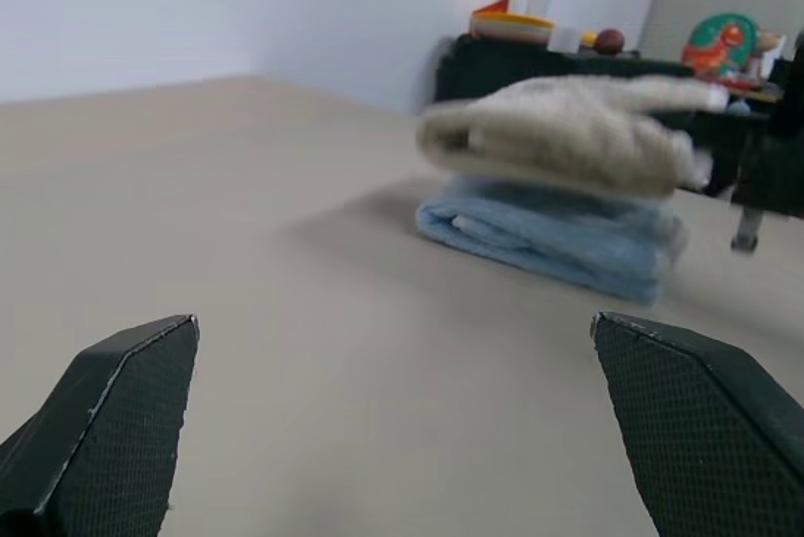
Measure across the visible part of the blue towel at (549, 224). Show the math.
True size ≈ 14.5 cm
Opposite edges: (442, 194), (674, 260)
Apparent size = √((674 - 442)² + (260 - 194)²) = 241 px
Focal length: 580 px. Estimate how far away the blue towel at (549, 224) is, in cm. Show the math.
Distance from the camera = focal length · true size / apparent size = 580 · 14.5 / 241 = 34.9 cm
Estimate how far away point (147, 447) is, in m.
0.079
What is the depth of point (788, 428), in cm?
6.2
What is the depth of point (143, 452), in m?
0.077
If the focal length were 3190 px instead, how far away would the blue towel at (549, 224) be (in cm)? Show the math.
Distance from the camera = focal length · true size / apparent size = 3190 · 14.5 / 241 = 191.9 cm
